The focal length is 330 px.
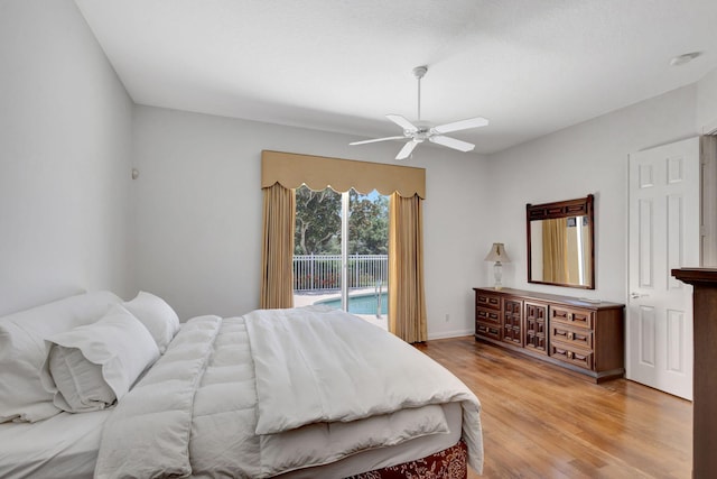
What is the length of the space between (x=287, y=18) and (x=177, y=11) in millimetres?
696

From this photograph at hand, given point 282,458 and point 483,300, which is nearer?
point 282,458

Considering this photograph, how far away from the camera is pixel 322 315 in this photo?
2.62m

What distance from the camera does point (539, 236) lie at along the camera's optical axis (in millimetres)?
4316

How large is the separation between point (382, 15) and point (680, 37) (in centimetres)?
208

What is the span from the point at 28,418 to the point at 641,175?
466cm

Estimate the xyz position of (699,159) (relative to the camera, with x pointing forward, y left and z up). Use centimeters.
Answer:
(280, -291, 68)

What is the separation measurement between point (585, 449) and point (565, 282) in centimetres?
231

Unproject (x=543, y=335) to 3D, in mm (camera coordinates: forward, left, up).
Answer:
(3762, -2130, -1107)

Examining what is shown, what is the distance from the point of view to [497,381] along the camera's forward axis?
126 inches

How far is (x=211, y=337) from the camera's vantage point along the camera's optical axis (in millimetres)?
2084

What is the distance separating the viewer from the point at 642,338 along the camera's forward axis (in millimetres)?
3178

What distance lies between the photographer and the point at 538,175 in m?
4.38

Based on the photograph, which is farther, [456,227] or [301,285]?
[456,227]

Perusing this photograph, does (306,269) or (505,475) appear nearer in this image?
(505,475)

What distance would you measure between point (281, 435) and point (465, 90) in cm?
313

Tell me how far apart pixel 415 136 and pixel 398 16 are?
32.6 inches

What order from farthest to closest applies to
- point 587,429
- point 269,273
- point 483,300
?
point 483,300
point 269,273
point 587,429

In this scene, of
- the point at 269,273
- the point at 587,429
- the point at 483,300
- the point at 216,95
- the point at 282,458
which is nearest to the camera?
the point at 282,458

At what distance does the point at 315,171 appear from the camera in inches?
161

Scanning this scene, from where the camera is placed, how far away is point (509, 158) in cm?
486

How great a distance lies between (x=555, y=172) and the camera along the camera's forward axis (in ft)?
13.6

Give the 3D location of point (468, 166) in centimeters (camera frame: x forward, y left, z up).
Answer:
(508, -171, 113)
